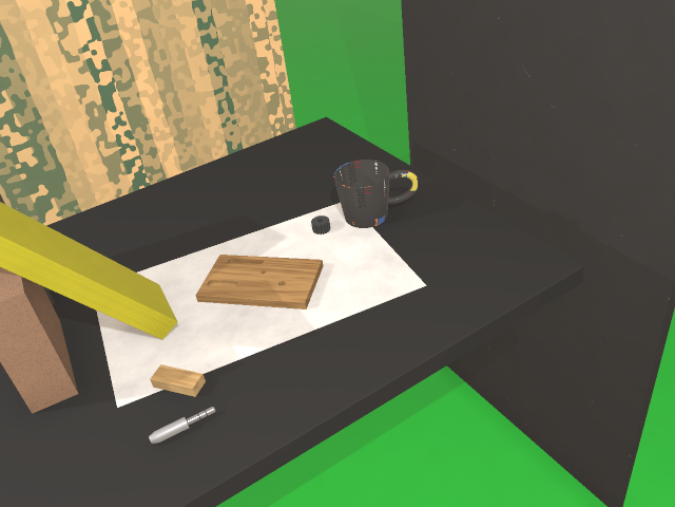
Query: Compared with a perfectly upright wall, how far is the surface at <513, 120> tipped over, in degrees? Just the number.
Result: 0
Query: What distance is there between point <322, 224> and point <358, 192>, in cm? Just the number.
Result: 7.1
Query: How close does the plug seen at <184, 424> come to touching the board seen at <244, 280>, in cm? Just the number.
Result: 15.9
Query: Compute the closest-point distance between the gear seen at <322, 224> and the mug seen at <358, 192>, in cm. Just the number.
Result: 2.2
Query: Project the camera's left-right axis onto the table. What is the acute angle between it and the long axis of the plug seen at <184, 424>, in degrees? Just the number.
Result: 29
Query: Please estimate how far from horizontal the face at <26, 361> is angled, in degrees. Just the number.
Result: 90
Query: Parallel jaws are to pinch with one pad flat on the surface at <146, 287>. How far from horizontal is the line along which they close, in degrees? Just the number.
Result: 35
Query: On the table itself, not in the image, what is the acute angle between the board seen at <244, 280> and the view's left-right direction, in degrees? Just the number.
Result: 13
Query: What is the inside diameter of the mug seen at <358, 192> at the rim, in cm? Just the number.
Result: 7.2
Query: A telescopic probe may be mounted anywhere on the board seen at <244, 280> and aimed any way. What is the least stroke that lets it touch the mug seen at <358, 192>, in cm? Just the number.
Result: 8.9
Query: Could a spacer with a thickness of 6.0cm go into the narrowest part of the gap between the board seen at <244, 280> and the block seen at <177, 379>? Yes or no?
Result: yes
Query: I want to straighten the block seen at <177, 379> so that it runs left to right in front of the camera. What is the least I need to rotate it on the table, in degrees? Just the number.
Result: 20
